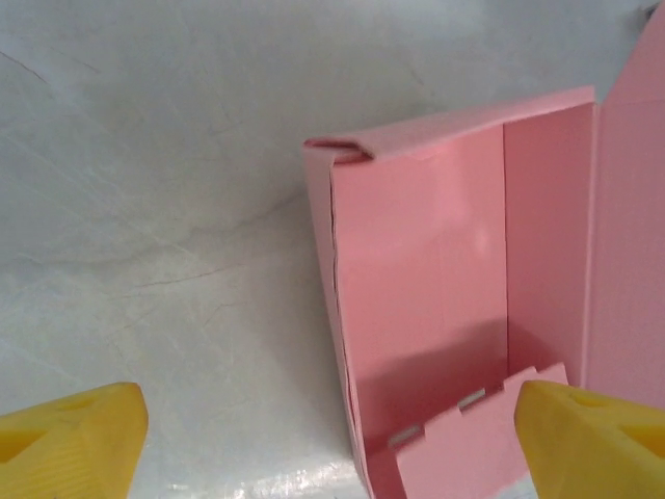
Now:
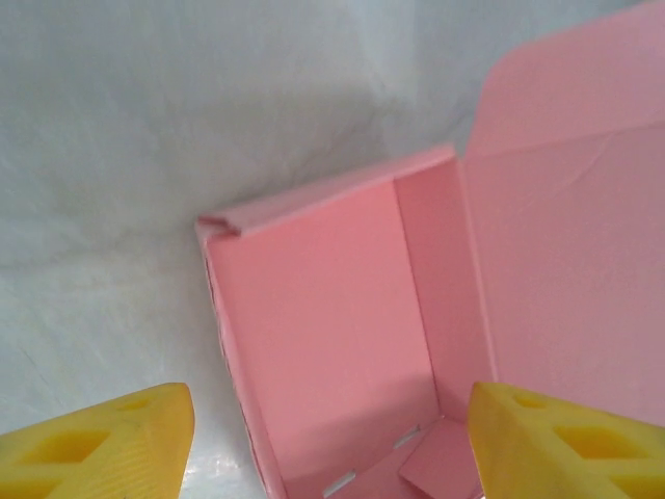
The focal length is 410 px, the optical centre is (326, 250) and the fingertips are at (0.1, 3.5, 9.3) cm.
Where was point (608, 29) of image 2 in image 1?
out of view
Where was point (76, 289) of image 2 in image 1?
[154, 285]
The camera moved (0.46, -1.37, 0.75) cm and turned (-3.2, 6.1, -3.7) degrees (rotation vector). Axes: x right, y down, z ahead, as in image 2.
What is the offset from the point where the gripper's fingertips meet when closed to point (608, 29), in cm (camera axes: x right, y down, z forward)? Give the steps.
Match in image 1: out of view, so can't triangulate
Estimated depth ≈ 12.7 cm
Right of the camera ≈ 8.9 cm
Down from the camera ≈ -7.0 cm
Offset = (right, down, depth) - fingertips = (8.9, -7.0, 12.7) - (0.1, 3.5, 9.3) = (8.8, -10.5, 3.4) cm
Between the fingers? no
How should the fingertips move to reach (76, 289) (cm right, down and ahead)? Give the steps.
Match in image 1: (154, 285)
Lens distortion: small
With the camera's turn undone = (154, 285) rotated by (3.2, -6.1, 3.7) degrees = (99, 250)
Shift in y = 250 - 289 = -39 px
Pixels from centre = 250 - 250 = 0 px
Depth = (focal length · move down - pixels from centre · move ahead) / shift = (410 · (-1.37) - 0 · 0.75) / (-39) = (-561.7 - 0) / (-39) = -561.7 / (-39) = 14.4 cm
Right of the camera = (x - centre x) · depth / focal length = (76 - 326) · 14.4 / 410 = -8.8 cm
Down from the camera = (y - centre y) · depth / focal length = (289 - 250) · 14.4 / 410 = 1.4 cm
Offset = (right, down, depth) - fingertips = (-8.8, 1.4, 14.4) - (0.1, 3.5, 9.3) = (-8.9, -2.1, 5.1) cm
Between the fingers? no
